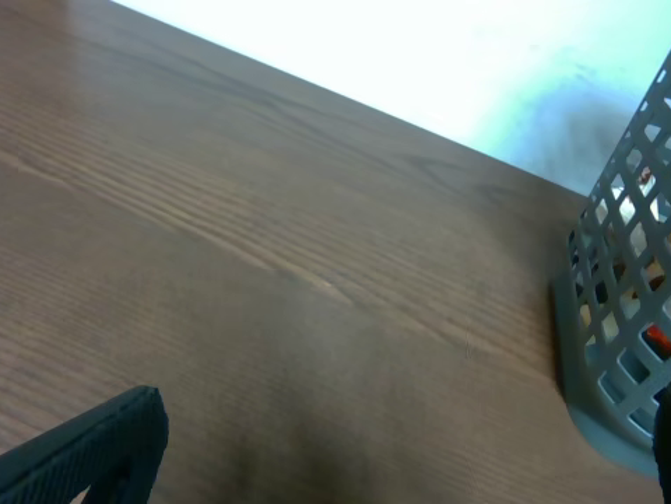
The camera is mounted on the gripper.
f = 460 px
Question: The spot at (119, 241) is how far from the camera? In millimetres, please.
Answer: Maybe 318 millimetres.

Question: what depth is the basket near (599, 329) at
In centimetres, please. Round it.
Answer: Close to 28 centimetres.

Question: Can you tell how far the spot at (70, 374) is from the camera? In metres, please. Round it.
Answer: Maybe 0.24 metres.

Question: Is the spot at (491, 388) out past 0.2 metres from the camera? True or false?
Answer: true

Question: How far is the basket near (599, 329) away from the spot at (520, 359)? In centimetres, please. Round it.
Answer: The distance is about 7 centimetres.

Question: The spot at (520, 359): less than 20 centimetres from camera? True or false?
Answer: false

